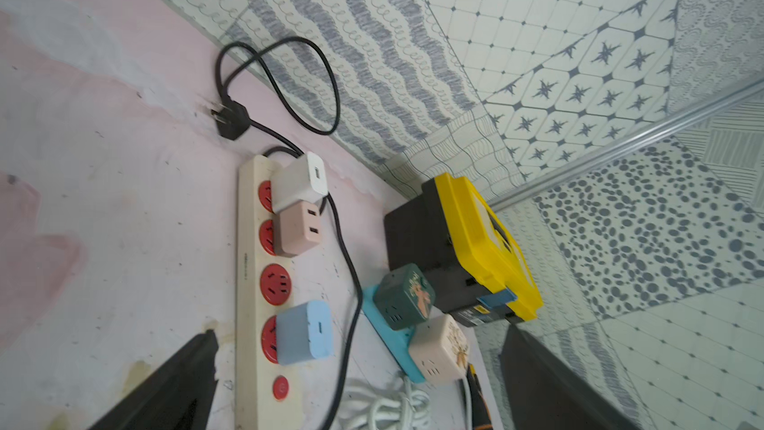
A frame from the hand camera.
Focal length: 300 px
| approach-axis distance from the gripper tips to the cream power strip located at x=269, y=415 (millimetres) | 72 |
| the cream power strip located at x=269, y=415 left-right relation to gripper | left |
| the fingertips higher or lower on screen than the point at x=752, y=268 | lower |
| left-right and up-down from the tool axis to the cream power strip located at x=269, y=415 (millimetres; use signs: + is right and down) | -72, 177 |
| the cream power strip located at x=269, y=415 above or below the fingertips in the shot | below |
